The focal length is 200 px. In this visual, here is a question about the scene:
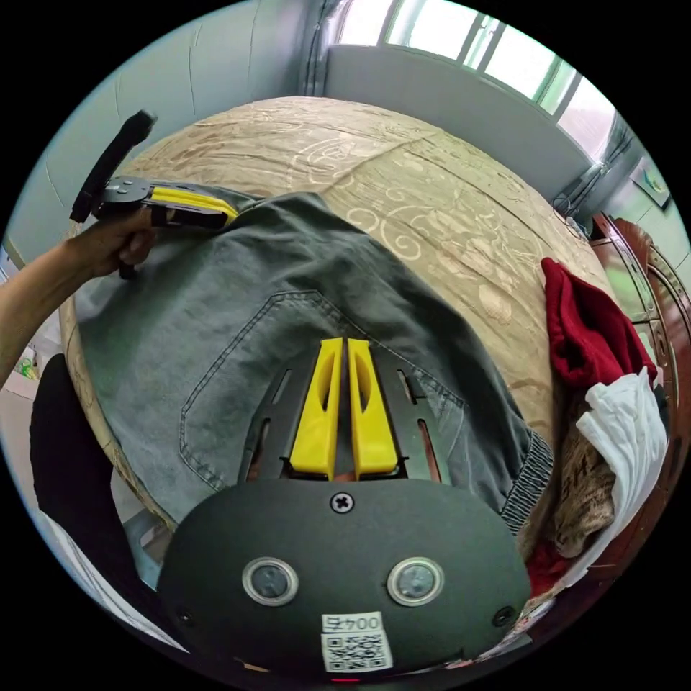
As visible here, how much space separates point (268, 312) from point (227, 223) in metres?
0.146

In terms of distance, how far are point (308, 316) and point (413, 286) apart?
10.9 centimetres

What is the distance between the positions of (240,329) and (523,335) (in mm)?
378

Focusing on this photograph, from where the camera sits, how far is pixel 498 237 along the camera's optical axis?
310 millimetres

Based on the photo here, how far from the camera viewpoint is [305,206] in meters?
0.195

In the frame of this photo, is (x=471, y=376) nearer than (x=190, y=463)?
No

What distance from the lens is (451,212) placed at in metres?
0.303

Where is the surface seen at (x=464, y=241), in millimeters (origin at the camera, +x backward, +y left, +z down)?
(-281, -201, -188)

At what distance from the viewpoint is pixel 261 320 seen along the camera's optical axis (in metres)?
0.165

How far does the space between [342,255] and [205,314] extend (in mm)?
147

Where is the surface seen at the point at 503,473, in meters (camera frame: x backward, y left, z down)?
(-0.136, -0.150, 0.118)

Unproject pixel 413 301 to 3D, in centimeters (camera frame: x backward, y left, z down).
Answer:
(-19.2, -6.6, -5.0)

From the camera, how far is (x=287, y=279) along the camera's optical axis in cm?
18.0

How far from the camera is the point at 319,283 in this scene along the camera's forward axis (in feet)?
0.600

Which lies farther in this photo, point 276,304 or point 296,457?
point 276,304

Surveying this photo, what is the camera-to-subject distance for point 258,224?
0.638ft

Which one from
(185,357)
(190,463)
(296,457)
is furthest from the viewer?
(185,357)

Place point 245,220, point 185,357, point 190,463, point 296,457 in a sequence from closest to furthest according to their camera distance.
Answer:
point 296,457 → point 190,463 → point 185,357 → point 245,220

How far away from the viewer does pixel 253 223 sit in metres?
0.195

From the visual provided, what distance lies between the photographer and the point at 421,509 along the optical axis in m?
0.042

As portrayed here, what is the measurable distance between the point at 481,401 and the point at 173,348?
0.975 ft

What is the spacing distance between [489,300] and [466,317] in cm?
6.8
